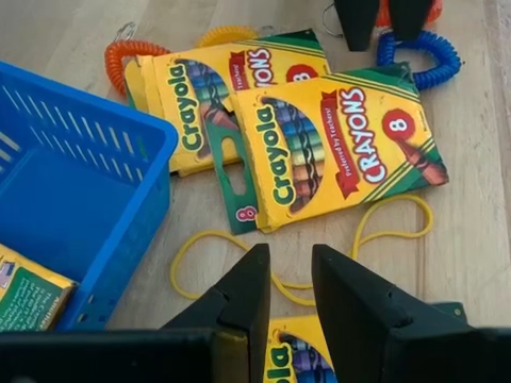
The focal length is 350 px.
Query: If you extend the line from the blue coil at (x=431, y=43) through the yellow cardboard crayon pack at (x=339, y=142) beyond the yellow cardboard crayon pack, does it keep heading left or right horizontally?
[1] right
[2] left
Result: 2
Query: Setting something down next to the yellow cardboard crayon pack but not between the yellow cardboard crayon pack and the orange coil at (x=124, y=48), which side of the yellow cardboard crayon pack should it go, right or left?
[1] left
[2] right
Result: 2
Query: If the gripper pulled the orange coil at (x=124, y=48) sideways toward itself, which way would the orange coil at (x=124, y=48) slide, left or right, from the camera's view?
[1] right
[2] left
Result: 1
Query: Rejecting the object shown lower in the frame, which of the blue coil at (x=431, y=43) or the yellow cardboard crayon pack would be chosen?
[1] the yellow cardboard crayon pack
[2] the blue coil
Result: 2
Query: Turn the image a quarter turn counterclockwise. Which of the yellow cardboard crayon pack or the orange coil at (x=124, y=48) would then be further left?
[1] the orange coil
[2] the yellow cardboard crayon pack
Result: 1
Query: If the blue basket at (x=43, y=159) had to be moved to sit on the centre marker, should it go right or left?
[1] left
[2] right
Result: 2
